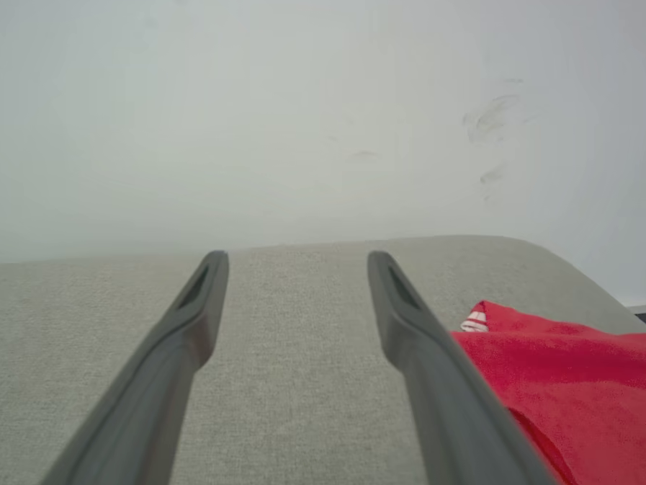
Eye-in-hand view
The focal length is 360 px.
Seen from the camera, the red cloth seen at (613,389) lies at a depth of 21 centimetres.
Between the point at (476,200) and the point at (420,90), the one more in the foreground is the point at (420,90).
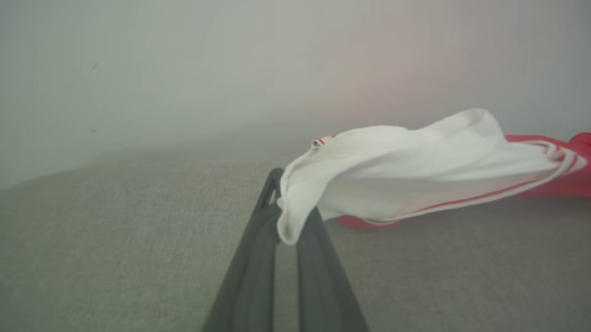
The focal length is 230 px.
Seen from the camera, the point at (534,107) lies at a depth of 33 centimetres.
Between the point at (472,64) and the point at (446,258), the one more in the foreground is the point at (446,258).
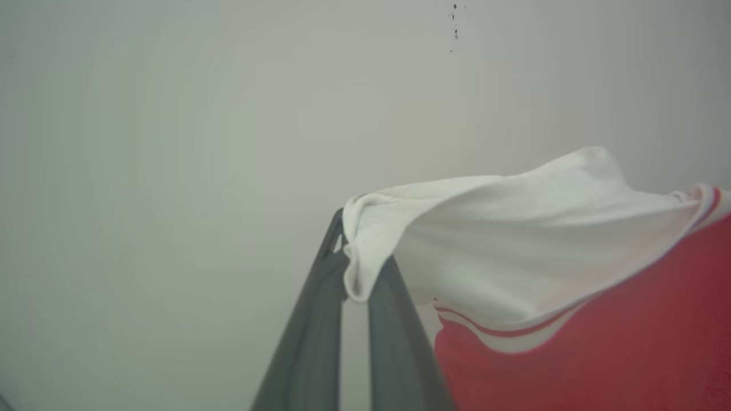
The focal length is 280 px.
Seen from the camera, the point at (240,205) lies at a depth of 43 centimetres.
